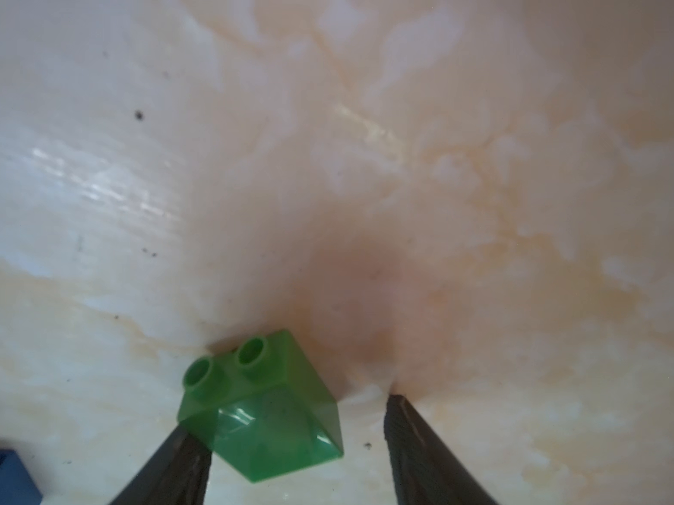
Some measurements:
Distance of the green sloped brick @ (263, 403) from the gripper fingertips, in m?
0.030

